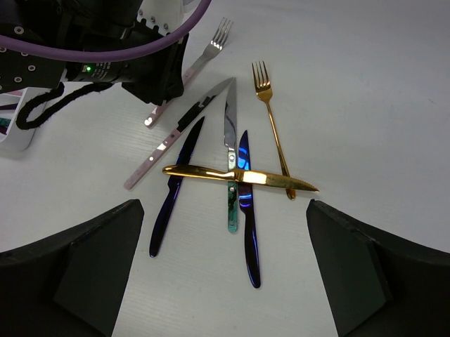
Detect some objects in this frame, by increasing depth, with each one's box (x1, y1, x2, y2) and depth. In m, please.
- dark blue knife: [238, 131, 261, 289]; 0.378 m
- gold knife: [162, 164, 319, 192]; 0.382 m
- dark blue knife: [149, 117, 205, 258]; 0.396 m
- gold fork: [252, 61, 296, 200]; 0.416 m
- knife with green handle: [224, 79, 238, 233]; 0.417 m
- knife with pink handle: [124, 77, 234, 190]; 0.419 m
- white plastic tray: [0, 88, 48, 152]; 0.423 m
- fork with pink handle: [144, 18, 233, 128]; 0.451 m

